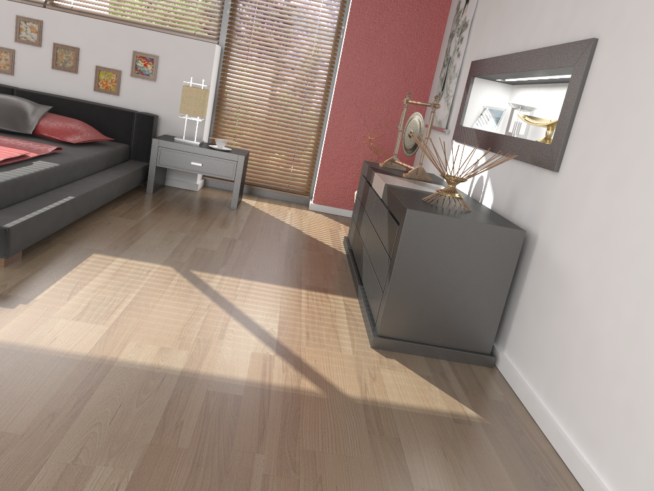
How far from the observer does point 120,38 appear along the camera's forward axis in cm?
447

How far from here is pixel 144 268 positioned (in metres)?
2.77

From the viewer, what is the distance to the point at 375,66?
4.70 m

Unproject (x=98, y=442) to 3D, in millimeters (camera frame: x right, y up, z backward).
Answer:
(-594, -510, -1470)

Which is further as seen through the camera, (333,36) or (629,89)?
(333,36)

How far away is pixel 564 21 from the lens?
2438 mm

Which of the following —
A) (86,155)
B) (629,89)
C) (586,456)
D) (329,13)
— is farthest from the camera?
(329,13)

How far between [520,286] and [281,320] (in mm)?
1035

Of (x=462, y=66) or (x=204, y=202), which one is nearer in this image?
(x=462, y=66)

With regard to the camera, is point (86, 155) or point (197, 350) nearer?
point (197, 350)

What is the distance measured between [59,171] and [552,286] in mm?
2645

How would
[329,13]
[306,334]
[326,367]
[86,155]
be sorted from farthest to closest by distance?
[329,13], [86,155], [306,334], [326,367]

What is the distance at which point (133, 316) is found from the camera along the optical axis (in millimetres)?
2228

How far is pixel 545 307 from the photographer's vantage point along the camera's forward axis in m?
2.15

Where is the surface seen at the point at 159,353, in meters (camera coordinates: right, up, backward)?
(-0.58, -0.38, -1.98)

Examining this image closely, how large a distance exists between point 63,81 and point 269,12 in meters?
1.76

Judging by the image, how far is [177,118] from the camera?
4652 mm

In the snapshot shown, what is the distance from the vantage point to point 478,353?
242 cm

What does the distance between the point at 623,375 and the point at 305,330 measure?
1235mm

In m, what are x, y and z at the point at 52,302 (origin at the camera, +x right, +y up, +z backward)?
(-1.07, -0.22, -2.20)

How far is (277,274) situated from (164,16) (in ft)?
9.49

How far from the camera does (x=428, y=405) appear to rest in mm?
2006

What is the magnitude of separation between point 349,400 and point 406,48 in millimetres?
3538
